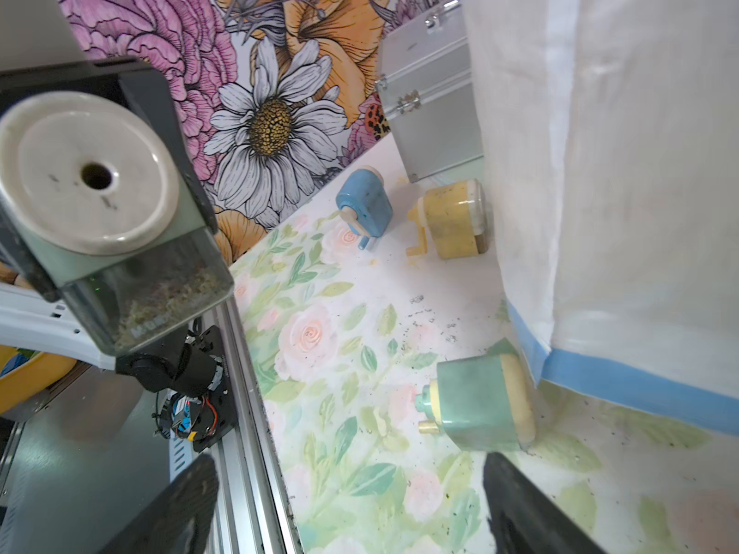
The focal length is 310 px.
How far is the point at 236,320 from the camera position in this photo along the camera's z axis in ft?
1.736

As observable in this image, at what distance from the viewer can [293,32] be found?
0.542 metres

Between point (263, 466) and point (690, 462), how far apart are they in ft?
1.275

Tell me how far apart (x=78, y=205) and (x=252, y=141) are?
55.8 centimetres

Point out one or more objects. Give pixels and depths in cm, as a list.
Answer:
- blue sharpener (364,204): 45.0 cm
- yellow sharpener (451,218): 37.4 cm

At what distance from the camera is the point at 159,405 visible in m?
0.473

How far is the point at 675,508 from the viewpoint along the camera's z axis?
0.724ft

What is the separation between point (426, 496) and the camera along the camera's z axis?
28.0cm

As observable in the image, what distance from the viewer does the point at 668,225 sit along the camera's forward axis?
11.9 cm

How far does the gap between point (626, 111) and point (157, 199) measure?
0.156m

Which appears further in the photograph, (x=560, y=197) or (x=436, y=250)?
(x=436, y=250)

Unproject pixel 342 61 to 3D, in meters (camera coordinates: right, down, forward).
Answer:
(-0.054, -0.381, 0.604)

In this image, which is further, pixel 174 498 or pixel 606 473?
pixel 606 473

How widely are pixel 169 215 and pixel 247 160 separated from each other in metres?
0.551

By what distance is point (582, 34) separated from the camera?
0.097 m

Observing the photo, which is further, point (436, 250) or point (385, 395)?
point (436, 250)

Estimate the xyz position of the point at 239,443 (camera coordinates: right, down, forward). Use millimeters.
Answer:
(-173, 206, 393)

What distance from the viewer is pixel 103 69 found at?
139 mm
